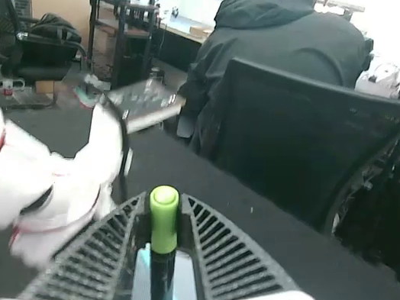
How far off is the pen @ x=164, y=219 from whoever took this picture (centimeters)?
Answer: 12.5
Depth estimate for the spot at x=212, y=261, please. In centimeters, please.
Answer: 9.6
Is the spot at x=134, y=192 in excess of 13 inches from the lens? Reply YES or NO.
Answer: YES
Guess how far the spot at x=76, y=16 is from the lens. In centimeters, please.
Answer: 235.4
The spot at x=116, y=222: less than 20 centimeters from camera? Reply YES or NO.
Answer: YES
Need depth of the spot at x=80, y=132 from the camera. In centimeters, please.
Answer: 62.8
